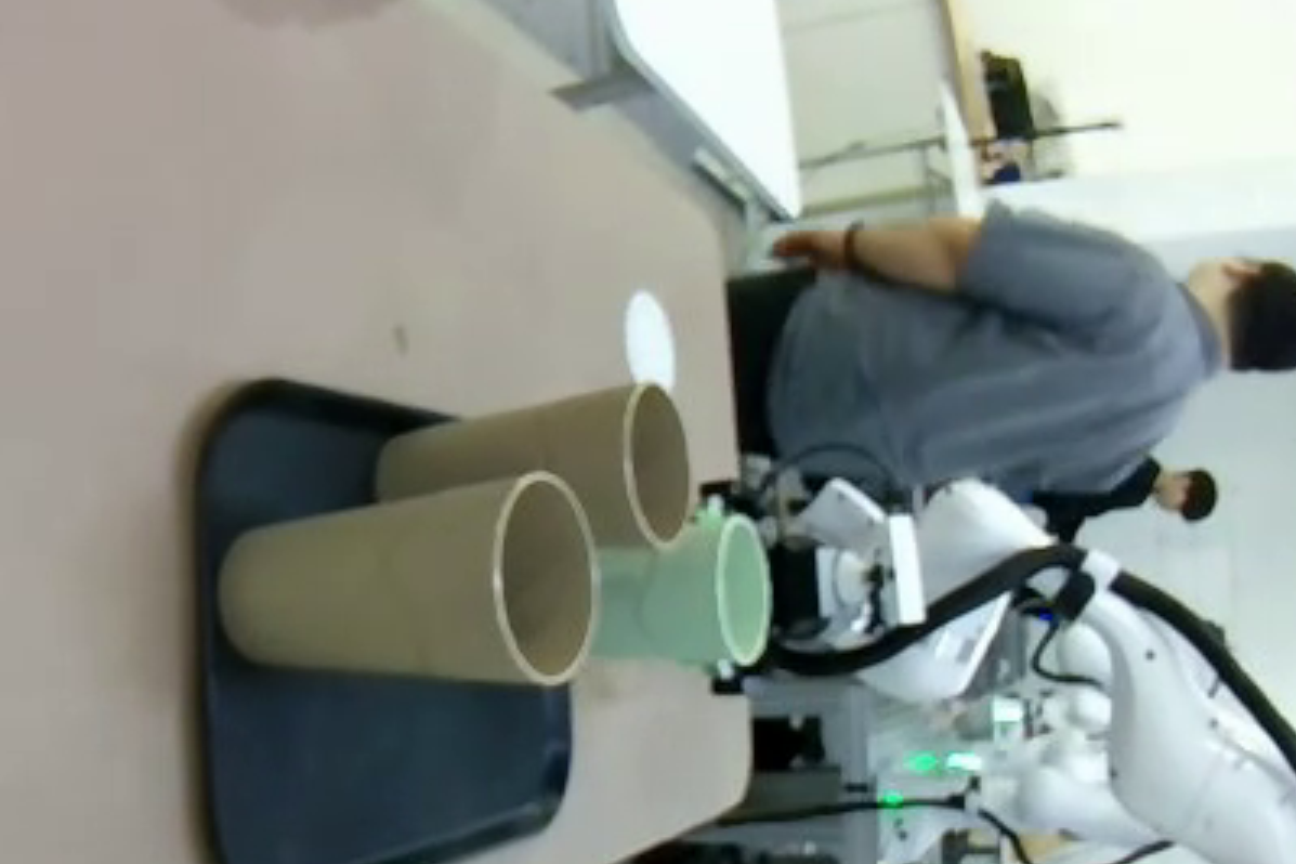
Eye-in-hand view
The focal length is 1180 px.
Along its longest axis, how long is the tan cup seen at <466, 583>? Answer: 0.170 m
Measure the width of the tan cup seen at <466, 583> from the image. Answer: 0.072 m
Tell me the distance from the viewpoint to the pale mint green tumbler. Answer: 0.653 m
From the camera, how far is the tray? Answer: 0.612 m
